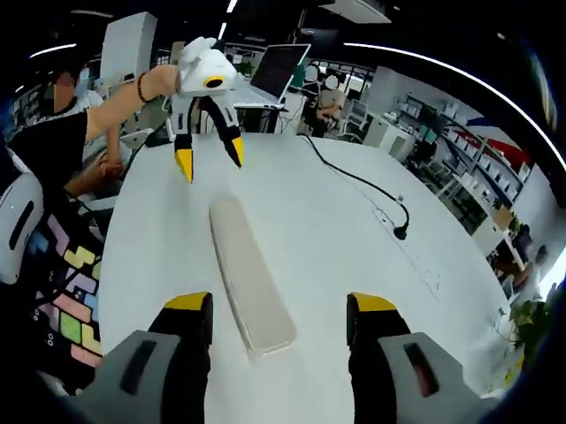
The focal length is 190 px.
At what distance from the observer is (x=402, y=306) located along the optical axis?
242 millimetres

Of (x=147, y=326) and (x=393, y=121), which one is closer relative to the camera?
(x=147, y=326)

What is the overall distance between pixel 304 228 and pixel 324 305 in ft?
0.47

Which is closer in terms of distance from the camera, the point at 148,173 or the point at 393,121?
the point at 148,173

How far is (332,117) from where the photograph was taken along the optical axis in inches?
86.01

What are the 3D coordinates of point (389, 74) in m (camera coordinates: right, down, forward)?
(2.990, -3.780, 3.433)

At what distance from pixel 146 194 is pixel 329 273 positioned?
1.215ft

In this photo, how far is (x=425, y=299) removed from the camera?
258 millimetres

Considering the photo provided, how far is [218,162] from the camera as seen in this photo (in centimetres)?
43.6

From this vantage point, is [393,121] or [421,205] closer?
[421,205]

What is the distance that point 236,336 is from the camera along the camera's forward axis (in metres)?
0.18

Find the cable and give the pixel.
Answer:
[363, 181]

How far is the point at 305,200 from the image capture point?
397 mm

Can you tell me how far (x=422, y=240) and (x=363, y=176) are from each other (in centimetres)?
28.7

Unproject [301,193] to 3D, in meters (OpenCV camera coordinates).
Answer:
(0.045, -0.040, 0.412)

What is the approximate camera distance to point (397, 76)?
330.3 centimetres

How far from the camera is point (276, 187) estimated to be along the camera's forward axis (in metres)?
0.41

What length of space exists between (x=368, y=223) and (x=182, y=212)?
383 millimetres
